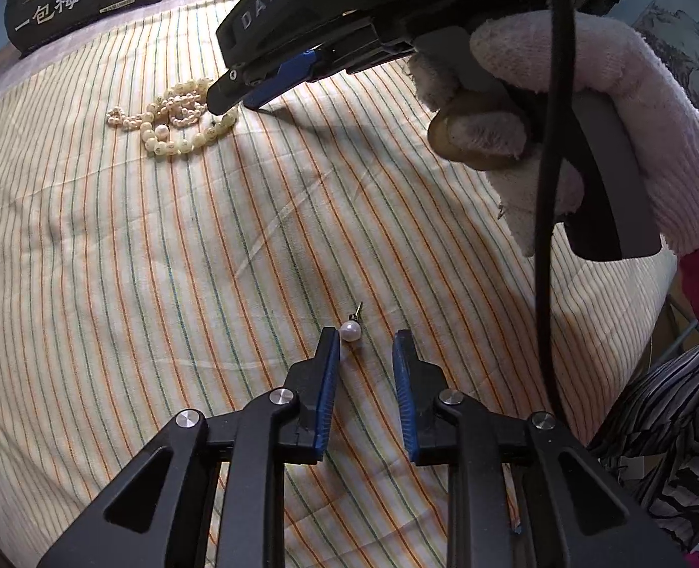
Question: Figure out whether pixel (412, 218) or pixel (274, 330) is nearer the camera.
A) pixel (412, 218)
B) pixel (274, 330)
Answer: B)

Question: Do you think pixel (250, 111) or pixel (194, 340) is closer to the camera?
A) pixel (250, 111)
B) pixel (194, 340)
Answer: B)

Question: How much more remote from the camera is pixel (137, 133) than pixel (297, 13)?
A) 10.3 cm
B) 15.4 cm
C) 22.8 cm
D) 6.9 cm
Answer: D)

Question: Could you work out the distance between pixel (412, 218) and pixel (519, 77)?
A) 5.6 cm
B) 9.8 cm
Answer: B)

Question: Tell me how far into the scene pixel (519, 77) sits, measured from the camera.
A) 9.6 cm
B) 6.2 cm
Answer: B)

